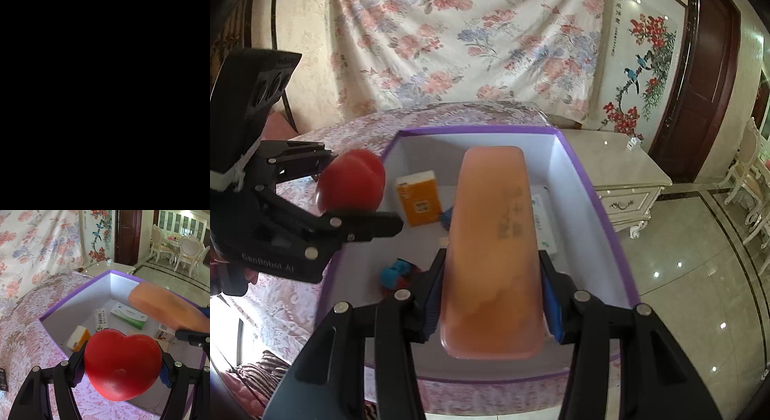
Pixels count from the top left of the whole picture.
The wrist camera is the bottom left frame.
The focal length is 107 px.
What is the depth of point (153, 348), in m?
0.074
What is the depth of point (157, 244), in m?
2.228
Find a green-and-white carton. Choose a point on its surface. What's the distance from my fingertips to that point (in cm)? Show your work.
Where the fingertips would meet: pixel (120, 342), depth ≈ 13.1 cm
Green-and-white carton: pixel (128, 315), depth ≈ 30.2 cm
Ahead = object depth - fingertip depth = 30.2 - 13.1 = 17.1 cm
Right of the fingertips ≈ 2.2 cm
Down from the fingertips ≈ -3.3 cm
Distance = sqrt(ahead^2 + right^2 + down^2) = sqrt(17.1^2 + 2.2^2 + (-3.3)^2) = 17.6 cm
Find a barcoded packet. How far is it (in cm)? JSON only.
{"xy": [101, 318], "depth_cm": 27.9}
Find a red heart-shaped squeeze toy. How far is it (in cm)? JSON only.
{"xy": [122, 362], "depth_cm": 6.4}
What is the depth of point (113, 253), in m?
1.392
